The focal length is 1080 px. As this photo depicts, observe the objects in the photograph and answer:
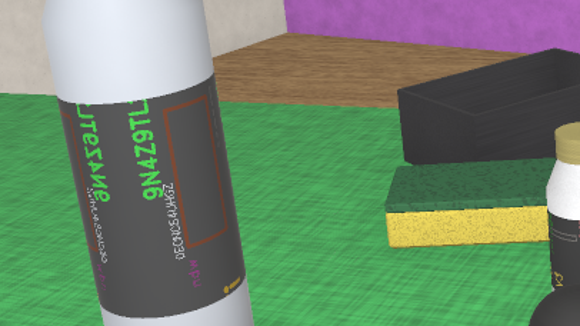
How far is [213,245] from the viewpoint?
542 millimetres

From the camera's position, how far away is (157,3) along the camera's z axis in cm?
50.1

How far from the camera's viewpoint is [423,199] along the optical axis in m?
0.667

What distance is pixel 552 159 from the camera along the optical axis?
0.702 meters

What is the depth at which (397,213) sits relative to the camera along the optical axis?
668 millimetres

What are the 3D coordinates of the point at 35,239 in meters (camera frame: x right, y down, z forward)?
(-0.176, 0.053, 0.777)

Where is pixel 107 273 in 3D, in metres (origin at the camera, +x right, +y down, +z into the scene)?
(-0.088, 0.054, 0.545)

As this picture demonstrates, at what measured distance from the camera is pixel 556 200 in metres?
0.540

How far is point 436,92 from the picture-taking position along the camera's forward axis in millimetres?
822

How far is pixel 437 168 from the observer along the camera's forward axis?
716 millimetres

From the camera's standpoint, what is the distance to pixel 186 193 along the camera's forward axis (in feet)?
1.728
